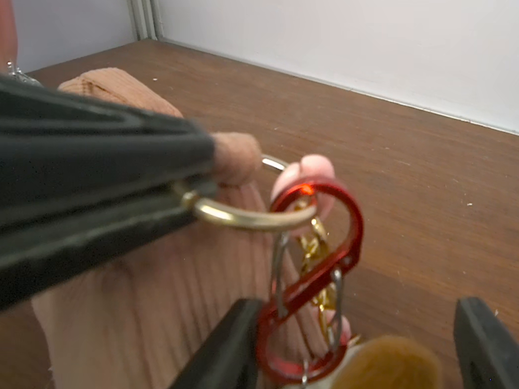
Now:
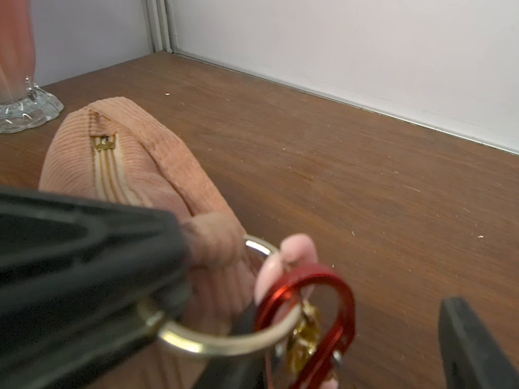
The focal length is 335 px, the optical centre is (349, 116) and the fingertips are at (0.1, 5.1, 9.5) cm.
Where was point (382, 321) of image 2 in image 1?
[378, 281]
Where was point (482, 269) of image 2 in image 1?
[472, 233]
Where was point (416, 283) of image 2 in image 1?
[409, 246]
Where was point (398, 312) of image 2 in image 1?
[393, 272]
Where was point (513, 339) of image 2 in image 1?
[502, 293]
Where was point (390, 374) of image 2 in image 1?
[386, 327]
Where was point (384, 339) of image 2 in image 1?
[380, 297]
